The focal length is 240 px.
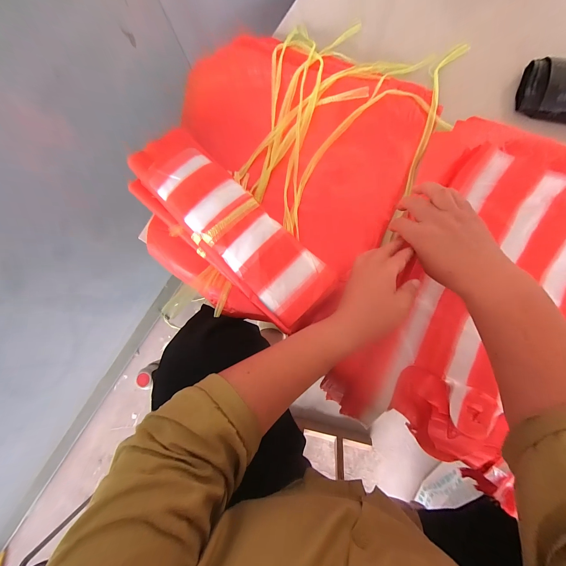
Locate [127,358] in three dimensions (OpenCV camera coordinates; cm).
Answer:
(-52.4, 25.3, 82.2)

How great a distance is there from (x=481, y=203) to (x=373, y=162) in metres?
0.171

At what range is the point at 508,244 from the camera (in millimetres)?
367

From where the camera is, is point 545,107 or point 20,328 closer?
point 545,107

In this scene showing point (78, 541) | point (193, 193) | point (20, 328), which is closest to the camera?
point (78, 541)

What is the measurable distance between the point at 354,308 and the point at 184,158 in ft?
1.080

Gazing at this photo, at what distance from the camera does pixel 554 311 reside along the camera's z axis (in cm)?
23.3

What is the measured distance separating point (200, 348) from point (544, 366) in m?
0.425

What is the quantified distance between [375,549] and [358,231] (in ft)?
1.250

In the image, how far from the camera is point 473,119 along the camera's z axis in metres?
0.385

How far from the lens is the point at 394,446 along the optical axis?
30.11 inches

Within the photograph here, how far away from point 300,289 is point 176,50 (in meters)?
0.472

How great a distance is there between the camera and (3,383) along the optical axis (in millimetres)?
665

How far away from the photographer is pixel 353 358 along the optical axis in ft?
1.176

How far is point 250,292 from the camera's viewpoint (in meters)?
0.359

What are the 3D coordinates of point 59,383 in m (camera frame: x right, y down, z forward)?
(-0.779, 0.350, 0.851)

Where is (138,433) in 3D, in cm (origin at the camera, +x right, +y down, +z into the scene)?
(-14.4, 15.0, 24.3)

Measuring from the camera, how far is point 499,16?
0.531 meters

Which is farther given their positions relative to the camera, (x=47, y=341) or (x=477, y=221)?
(x=47, y=341)

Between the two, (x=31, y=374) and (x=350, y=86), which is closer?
(x=350, y=86)

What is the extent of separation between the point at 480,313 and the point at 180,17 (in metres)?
0.633

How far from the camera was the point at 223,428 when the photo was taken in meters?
0.242

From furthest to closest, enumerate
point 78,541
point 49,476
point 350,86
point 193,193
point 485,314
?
point 49,476 > point 350,86 > point 193,193 > point 485,314 > point 78,541
